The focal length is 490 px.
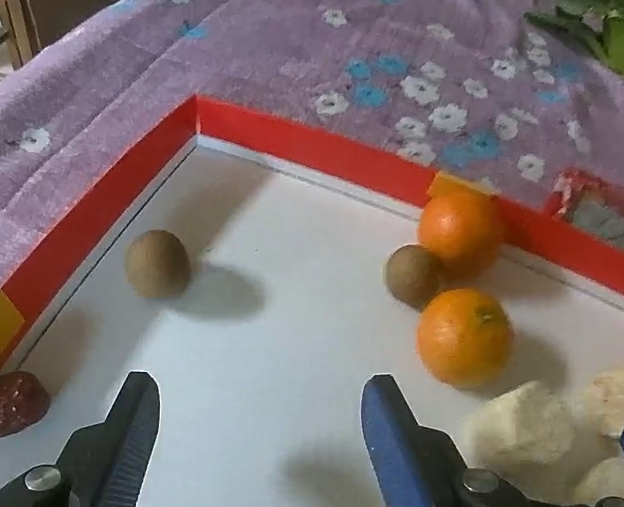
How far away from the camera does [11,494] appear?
0.064m

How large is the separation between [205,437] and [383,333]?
72mm

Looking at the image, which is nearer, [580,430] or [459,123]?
[580,430]

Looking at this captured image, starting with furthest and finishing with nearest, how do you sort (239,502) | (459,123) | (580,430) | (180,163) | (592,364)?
1. (459,123)
2. (180,163)
3. (592,364)
4. (580,430)
5. (239,502)

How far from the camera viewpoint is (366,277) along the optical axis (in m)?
0.190

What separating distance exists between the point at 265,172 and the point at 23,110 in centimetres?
13.5

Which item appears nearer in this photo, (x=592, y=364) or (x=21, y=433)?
(x=21, y=433)

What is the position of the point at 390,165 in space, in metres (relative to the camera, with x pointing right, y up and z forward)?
(0.033, 0.036, 0.200)

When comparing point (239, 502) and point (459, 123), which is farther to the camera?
point (459, 123)

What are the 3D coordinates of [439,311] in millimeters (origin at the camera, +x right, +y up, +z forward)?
(42, -18, 156)

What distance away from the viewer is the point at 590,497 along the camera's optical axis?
0.128 m

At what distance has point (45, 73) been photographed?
0.234m

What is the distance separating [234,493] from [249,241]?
97 mm

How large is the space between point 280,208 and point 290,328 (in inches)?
2.26

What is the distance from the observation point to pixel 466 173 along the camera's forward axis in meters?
0.246

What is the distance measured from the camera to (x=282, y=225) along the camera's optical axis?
20.1 cm

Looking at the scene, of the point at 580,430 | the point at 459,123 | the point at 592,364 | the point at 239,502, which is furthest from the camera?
the point at 459,123

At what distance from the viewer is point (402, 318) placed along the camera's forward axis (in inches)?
7.09

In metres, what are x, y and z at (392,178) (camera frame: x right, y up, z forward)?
(0.034, 0.031, 0.203)

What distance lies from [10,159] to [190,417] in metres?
0.159

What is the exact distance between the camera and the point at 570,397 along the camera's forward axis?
0.551ft

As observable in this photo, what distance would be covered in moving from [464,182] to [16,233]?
19.0cm

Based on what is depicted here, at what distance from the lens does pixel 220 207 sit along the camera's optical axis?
20.2 centimetres
